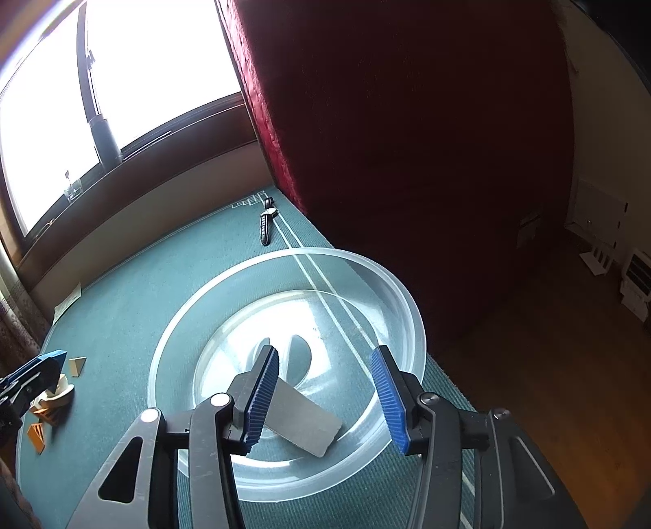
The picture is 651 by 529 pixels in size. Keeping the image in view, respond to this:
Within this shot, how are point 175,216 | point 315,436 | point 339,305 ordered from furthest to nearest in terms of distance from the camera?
point 175,216, point 339,305, point 315,436

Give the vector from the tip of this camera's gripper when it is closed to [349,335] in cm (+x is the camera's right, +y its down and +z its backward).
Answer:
(1.7, 0.4, -7.4)

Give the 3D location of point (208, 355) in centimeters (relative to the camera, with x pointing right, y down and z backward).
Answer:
(-11.5, 6.7, -21.7)

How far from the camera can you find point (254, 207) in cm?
48.5

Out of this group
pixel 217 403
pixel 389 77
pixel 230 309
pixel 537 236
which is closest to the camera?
pixel 217 403

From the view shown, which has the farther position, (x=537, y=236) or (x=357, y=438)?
(x=537, y=236)

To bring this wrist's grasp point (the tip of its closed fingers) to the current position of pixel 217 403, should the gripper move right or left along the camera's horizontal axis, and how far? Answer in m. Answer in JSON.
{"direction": "left", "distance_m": 0.038}

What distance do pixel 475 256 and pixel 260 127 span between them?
69.1 centimetres

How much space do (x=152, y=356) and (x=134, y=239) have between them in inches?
19.55

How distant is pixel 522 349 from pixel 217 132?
3.901 ft

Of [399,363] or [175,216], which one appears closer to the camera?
[399,363]

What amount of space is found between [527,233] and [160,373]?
1.175m

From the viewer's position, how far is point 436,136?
431 millimetres

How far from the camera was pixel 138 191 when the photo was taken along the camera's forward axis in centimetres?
48.6

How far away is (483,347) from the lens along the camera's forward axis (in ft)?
2.461

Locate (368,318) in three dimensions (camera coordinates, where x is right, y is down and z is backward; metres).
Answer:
(0.035, 0.028, -0.210)

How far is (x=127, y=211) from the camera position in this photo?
0.495 metres

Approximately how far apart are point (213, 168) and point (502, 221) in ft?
2.893

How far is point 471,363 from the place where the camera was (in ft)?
2.377

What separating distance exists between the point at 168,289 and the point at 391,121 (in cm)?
48.3

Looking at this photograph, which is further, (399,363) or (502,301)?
(502,301)

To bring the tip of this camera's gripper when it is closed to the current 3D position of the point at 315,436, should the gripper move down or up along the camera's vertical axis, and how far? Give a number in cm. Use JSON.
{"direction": "down", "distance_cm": 5.6}

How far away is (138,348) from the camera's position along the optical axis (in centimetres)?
24.3

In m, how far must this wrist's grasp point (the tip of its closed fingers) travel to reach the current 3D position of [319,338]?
0.079

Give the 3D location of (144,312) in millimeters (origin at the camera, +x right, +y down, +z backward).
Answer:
(-272, 40, -299)

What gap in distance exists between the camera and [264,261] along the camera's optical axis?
0.258m

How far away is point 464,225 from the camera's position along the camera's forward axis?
0.590m
